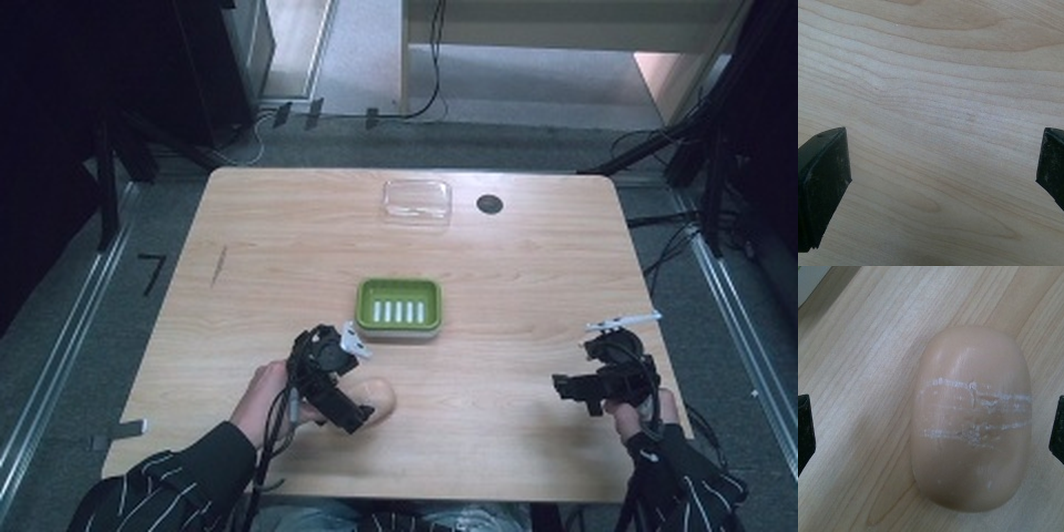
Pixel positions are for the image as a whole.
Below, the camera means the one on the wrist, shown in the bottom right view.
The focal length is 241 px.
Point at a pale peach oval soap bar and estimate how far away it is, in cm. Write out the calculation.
Pixel: (971, 416)
Opposite edges: (966, 511), (977, 326)
Span in the image = √((977 − 966)² + (511 − 326)²) = 185 px
Physical span ≈ 8.9 cm
Distance from the camera = focal length × physical span ÷ span in the image = 241 × 8.9 ÷ 185 = 11.6 cm
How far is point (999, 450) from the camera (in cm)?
10.6
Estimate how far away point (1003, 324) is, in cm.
14.0
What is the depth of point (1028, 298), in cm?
14.1
